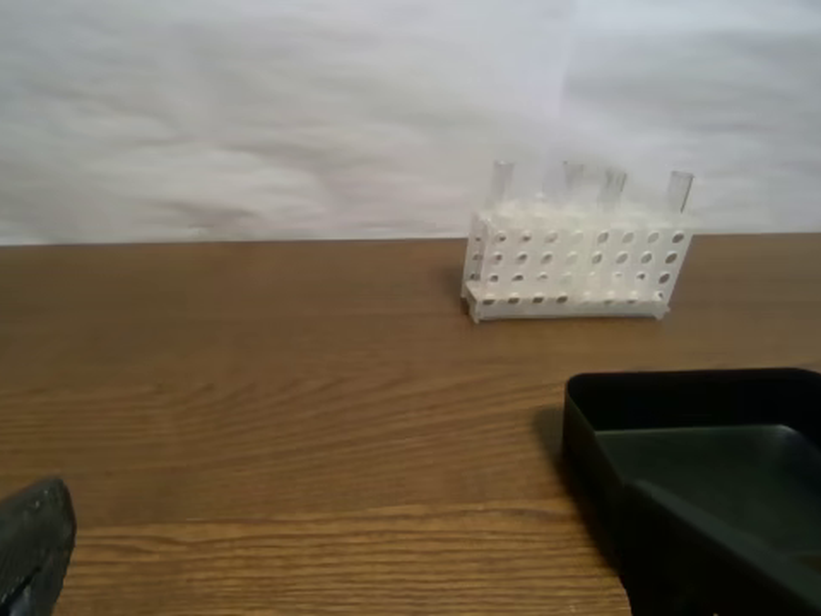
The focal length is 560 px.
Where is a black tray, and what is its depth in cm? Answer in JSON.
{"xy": [763, 444], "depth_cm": 35.7}
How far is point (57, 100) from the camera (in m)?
0.541
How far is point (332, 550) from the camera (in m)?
0.287
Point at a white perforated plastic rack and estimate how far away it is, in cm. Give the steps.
Location: (573, 255)
Edge pixels: (470, 241), (685, 251)
Span in the image = √((685 − 470)² + (251 − 241)²) = 215 px
Actual span ≈ 18.3 cm
Depth = focal length × actual span / span in the image = 560 × 18.3 / 215 = 47.7 cm
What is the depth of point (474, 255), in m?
0.485
